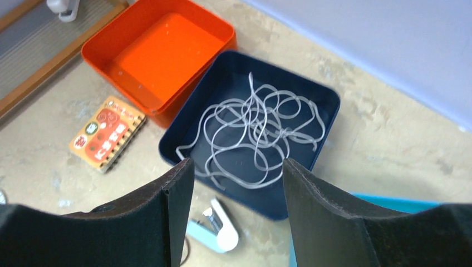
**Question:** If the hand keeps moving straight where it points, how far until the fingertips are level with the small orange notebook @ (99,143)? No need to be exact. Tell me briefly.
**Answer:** Approximately 14 cm.

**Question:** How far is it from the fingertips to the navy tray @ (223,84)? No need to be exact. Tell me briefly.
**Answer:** 26 cm in a straight line.

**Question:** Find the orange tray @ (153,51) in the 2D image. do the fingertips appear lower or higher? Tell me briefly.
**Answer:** In the 2D image, the fingertips appear lower than the orange tray @ (153,51).

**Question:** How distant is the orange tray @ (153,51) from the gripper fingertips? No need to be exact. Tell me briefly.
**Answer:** 36 cm away.

